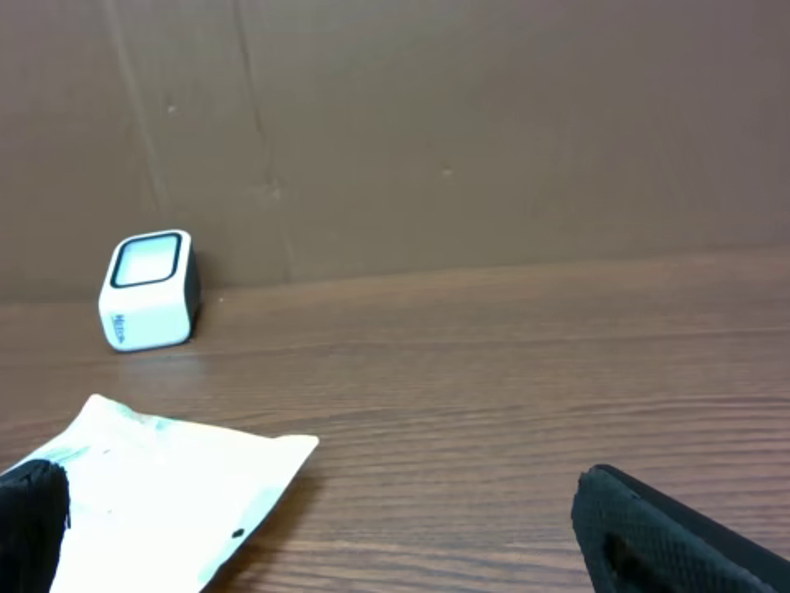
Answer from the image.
Camera view: the white pouch located at column 176, row 483 left or right of the gripper?
left
Tell me the along-axis distance from the gripper's tips to the white pouch located at column 176, row 483. Report lengths in cm.
18.0
